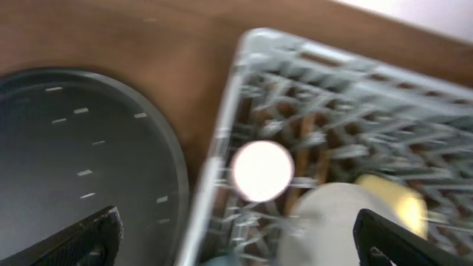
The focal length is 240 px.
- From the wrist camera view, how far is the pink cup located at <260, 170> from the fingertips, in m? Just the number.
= 0.155
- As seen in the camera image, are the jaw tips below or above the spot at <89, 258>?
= above
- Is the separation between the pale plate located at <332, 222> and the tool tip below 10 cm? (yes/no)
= no
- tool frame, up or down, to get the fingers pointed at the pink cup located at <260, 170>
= down
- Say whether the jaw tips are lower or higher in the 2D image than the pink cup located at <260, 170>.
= lower
